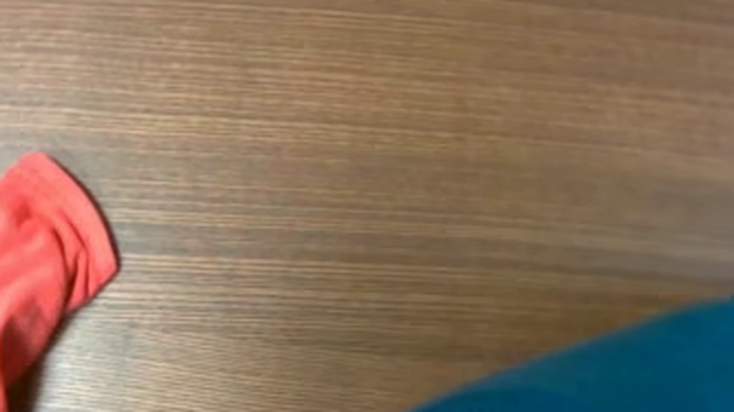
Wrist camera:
How much distance separates the camera from the surface at (511,5)?
=> 378mm from the camera.
Taking the surface at (9,306) as the closer one, how much farther is the surface at (143,184)?
=> About 45mm.
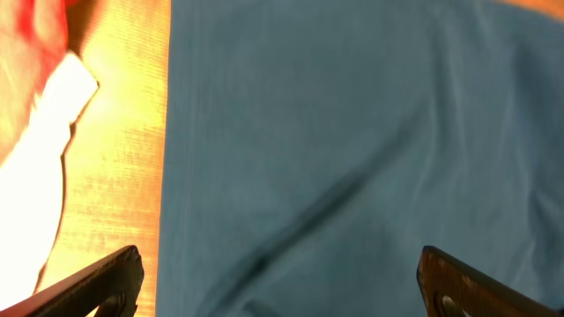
How much distance separates the camera from the surface at (516,283)?
=> 325mm from the camera.
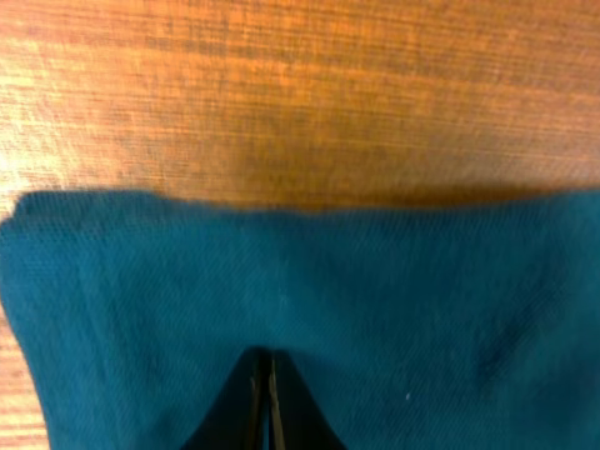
How much distance separates the camera from the surface at (370,40)?
=> 105mm from the camera.
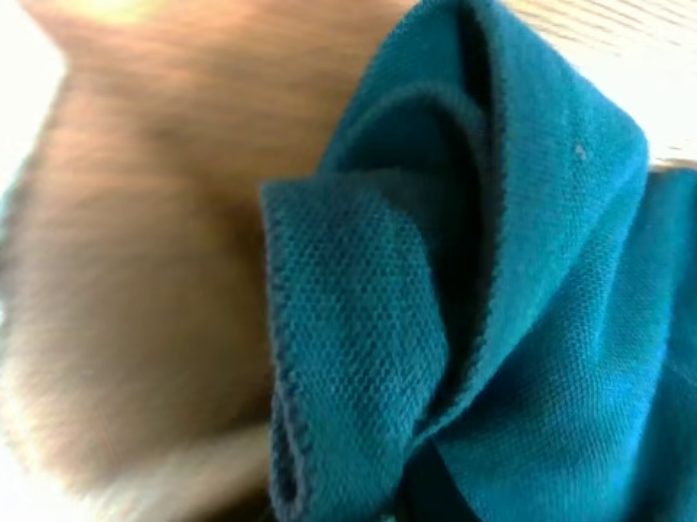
How much distance separates the camera from the surface at (346,308)?
=> 63mm from the camera.
